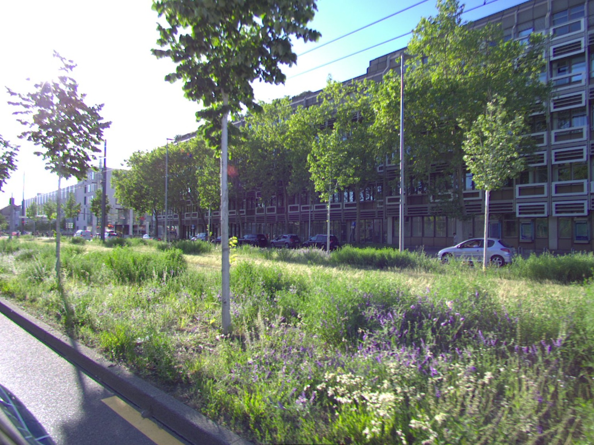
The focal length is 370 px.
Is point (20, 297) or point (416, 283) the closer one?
point (20, 297)

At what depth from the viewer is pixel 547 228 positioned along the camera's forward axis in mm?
36393

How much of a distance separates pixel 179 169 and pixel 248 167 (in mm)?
15019

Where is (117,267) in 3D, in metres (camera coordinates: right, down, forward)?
(-4.70, 1.16, 9.84)

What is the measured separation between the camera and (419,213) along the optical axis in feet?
120

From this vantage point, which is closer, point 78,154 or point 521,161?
point 78,154

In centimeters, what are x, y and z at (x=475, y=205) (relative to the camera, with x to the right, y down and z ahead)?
(1643, -149, 3359)

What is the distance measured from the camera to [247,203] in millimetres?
62248

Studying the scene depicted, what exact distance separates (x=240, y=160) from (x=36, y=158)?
37.9 meters

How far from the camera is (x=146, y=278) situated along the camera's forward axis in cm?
877

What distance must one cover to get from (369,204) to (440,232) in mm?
9371

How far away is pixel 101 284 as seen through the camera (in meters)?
9.27

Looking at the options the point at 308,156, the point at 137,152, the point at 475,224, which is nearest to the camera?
the point at 308,156

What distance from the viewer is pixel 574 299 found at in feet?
22.0

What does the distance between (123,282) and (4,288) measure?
8.48 ft

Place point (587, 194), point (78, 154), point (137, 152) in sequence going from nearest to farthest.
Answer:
point (78, 154) → point (587, 194) → point (137, 152)

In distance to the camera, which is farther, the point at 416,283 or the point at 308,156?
the point at 308,156

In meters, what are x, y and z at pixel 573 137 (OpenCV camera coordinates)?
(21.73, -6.49, 28.56)

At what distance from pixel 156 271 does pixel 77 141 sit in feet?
14.5

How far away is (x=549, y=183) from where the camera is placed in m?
28.7

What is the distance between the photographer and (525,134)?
482 inches

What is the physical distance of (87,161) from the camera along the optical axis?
1021cm

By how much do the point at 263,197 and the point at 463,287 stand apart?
43.0 meters
